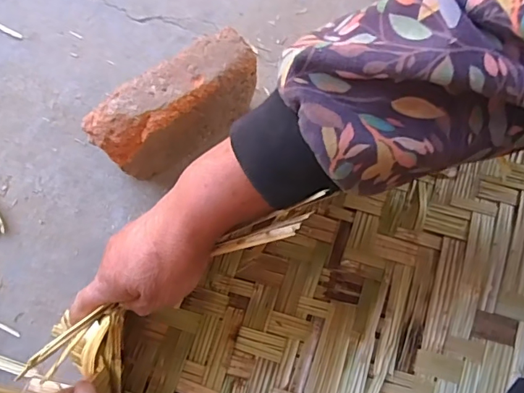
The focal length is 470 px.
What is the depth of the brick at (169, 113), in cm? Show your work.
Endpoints: (105, 154), (254, 51)
Real span ≈ 17.6 cm
Apparent span = √((254 - 105)² + (154 - 51)²) = 181 px
Depth = focal length × real span / apparent span = 470 × 17.6 / 181 = 45.7 cm
